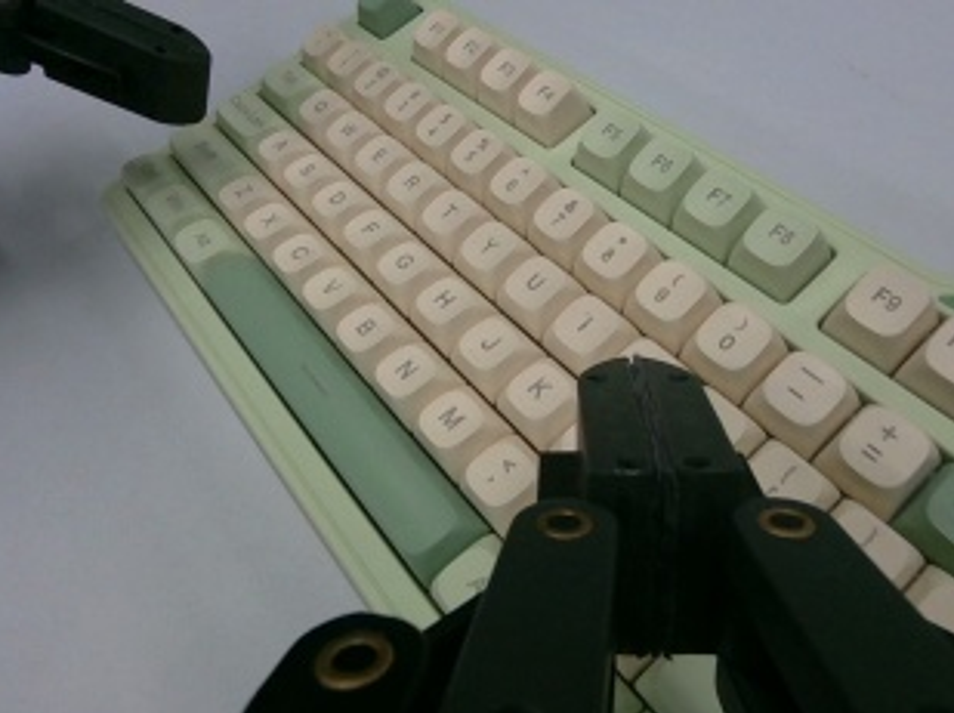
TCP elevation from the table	6.0 centimeters
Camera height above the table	15.9 centimeters
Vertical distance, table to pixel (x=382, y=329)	2.9 centimeters
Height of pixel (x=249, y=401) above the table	2.2 centimeters
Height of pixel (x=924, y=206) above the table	0.0 centimeters
